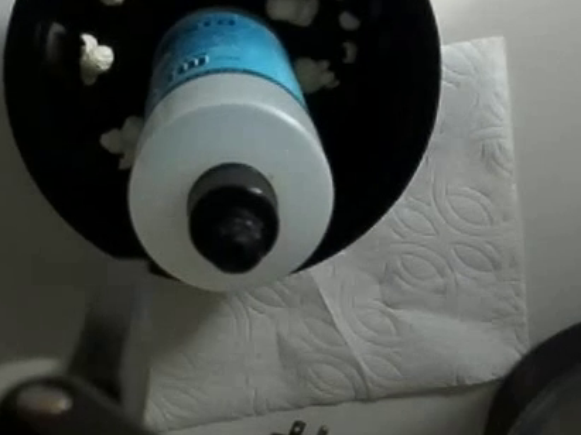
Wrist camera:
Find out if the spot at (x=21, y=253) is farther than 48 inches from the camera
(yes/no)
no
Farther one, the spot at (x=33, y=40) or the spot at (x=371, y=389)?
The spot at (x=371, y=389) is farther.
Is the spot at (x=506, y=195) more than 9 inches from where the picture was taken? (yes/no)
yes
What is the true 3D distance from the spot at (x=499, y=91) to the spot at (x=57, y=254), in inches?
I'd say 9.0 inches.
